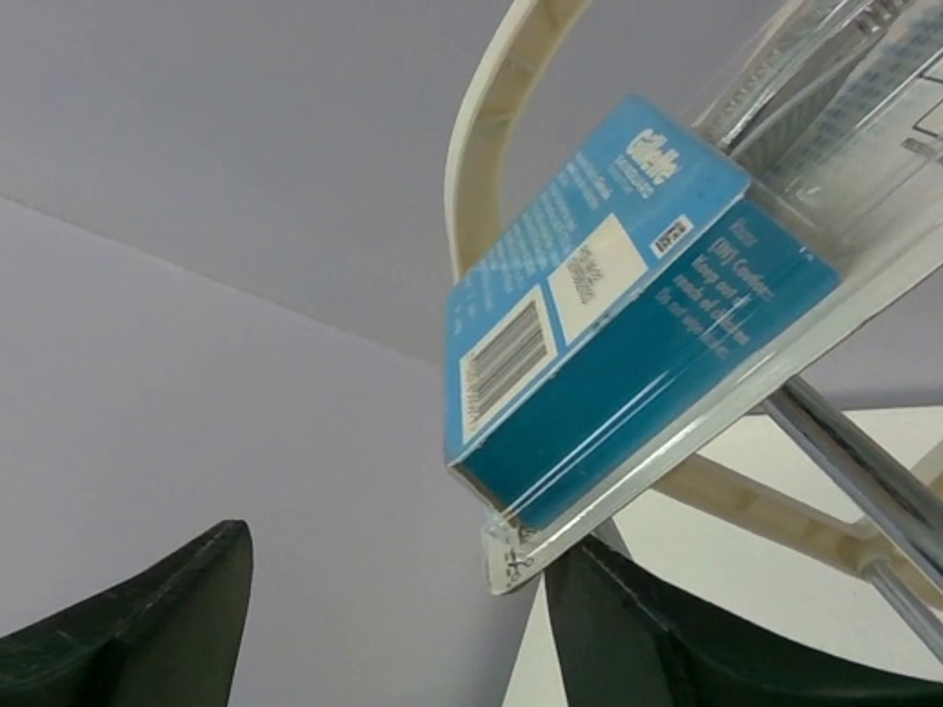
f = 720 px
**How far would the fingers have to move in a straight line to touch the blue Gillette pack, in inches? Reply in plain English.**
About 3 in straight-line.

